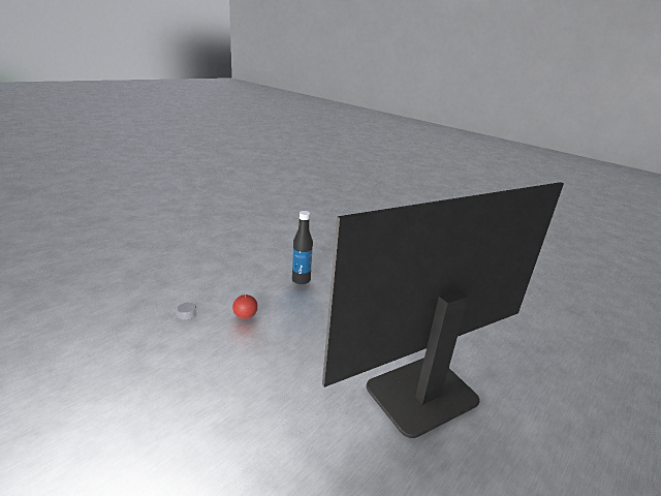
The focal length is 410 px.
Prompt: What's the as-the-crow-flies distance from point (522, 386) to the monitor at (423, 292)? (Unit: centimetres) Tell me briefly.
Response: They're about 43.4cm apart.

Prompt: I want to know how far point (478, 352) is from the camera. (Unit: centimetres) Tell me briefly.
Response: About 107.4cm from the camera.

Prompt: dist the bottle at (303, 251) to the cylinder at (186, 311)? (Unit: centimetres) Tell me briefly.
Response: They're about 36.6cm apart.

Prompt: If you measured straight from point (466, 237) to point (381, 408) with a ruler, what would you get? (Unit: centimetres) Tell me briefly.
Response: It's about 41.5cm.

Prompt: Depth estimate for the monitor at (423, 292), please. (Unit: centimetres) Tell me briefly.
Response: Around 76.3cm.

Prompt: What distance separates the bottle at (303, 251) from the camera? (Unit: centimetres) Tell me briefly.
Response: Roughly 124.9cm.

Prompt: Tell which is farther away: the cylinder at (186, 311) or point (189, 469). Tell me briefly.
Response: The cylinder at (186, 311) lies farther out.

